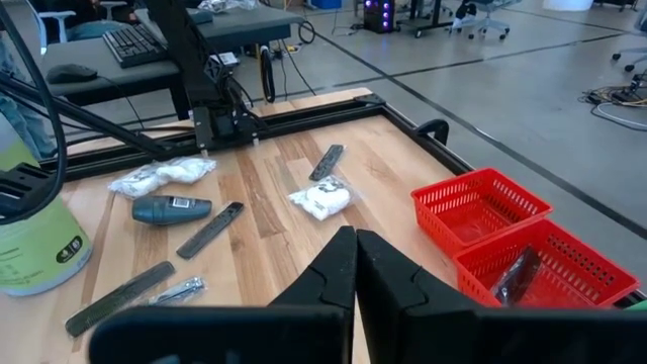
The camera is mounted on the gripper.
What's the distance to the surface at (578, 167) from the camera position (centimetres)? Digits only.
214.7

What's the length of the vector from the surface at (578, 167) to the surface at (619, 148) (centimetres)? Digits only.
46.0

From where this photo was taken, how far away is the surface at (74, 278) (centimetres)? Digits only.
43.9

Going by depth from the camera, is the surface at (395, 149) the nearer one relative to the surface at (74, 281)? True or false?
False.

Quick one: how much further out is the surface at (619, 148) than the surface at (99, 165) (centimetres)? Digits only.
167.5

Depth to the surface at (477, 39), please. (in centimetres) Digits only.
452.6

